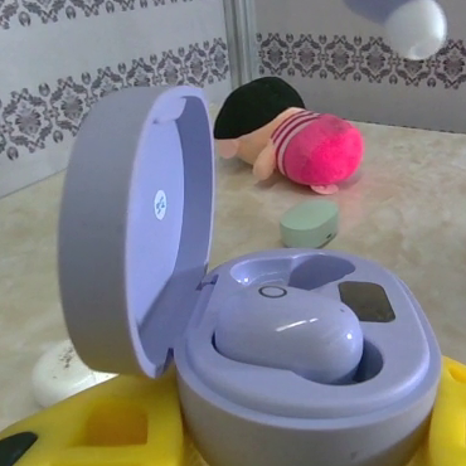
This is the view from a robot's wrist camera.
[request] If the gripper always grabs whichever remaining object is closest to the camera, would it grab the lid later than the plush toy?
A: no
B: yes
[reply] A
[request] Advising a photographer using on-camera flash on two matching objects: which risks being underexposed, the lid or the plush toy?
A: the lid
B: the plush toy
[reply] B
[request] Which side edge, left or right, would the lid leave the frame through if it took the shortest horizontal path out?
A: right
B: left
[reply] B
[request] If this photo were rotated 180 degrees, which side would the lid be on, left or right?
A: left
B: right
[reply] B
